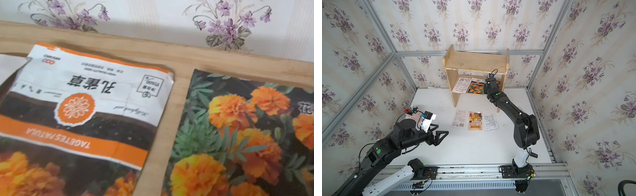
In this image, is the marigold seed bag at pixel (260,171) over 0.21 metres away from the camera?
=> no
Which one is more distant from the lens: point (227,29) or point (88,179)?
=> point (227,29)
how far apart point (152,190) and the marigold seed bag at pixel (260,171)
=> 0.062 metres
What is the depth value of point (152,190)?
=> 0.141 metres
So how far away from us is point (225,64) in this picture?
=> 0.184 metres
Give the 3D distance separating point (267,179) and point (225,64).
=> 0.089 metres
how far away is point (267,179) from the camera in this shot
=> 0.126 metres
